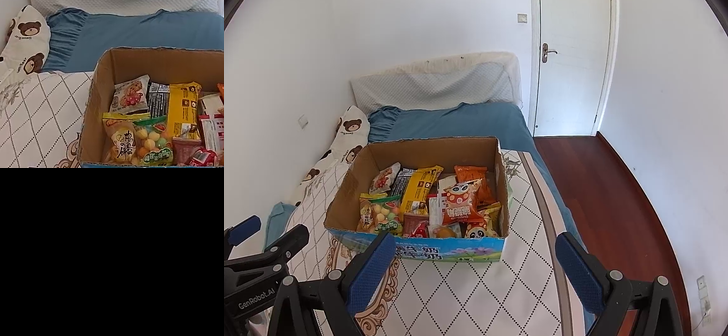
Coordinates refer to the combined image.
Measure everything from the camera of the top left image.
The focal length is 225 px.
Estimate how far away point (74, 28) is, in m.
1.445
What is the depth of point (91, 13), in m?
1.590
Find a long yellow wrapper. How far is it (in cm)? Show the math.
Position in the image: (183, 111)
Opposite edges: (167, 110), (196, 110)
Apparent size = 196 - 167 = 29 px
True size ≈ 5.4 cm
Depth = focal length × true size / apparent size = 225 × 5.4 / 29 = 41.9 cm
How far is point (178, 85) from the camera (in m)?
0.453
